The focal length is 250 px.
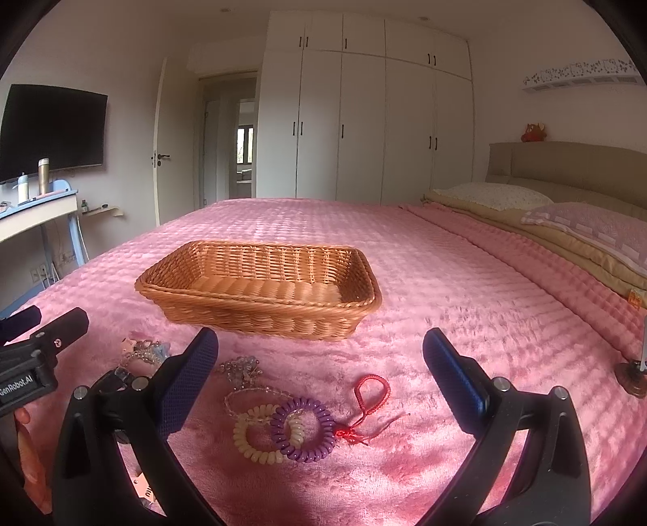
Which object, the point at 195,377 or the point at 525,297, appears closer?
the point at 195,377

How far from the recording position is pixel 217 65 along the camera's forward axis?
6.722 feet

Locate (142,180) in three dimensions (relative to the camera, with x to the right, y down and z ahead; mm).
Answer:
(-1611, -740, 1714)

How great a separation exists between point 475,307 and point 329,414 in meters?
0.306

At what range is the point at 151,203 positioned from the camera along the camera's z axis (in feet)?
6.175

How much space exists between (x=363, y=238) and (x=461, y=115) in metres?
2.226

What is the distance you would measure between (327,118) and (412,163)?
0.868m

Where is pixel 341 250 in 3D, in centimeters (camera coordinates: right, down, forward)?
(3.0, -2.0, 40.0)

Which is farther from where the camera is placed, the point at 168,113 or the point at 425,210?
the point at 168,113

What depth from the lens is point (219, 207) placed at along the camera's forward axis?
3.794ft

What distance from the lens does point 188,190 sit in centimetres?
255.2

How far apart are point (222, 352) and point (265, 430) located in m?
0.107

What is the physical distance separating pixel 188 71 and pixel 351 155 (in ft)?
7.053

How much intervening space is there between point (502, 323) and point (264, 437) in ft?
1.172

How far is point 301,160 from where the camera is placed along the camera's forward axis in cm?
204.4

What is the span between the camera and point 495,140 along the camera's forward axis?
1.623 metres

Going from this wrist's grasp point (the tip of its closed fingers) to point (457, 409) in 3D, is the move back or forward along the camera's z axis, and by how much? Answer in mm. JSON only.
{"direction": "back", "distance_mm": 62}

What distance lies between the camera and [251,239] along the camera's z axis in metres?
0.622

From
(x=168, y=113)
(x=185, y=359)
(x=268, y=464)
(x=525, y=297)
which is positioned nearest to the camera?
(x=185, y=359)

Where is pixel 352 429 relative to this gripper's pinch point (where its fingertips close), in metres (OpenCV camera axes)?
(0.022, 0.093, 0.032)

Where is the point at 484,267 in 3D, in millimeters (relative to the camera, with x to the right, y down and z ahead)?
(411, 11, 538)

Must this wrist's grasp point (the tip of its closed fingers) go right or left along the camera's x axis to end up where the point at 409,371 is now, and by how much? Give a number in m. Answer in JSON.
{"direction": "right", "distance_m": 0.087}

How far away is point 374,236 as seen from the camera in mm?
722

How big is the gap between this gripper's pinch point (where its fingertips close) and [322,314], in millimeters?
100

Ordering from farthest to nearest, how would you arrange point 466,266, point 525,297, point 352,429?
point 466,266
point 525,297
point 352,429

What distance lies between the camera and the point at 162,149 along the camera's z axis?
184.6 cm

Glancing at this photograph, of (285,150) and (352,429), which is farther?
(285,150)
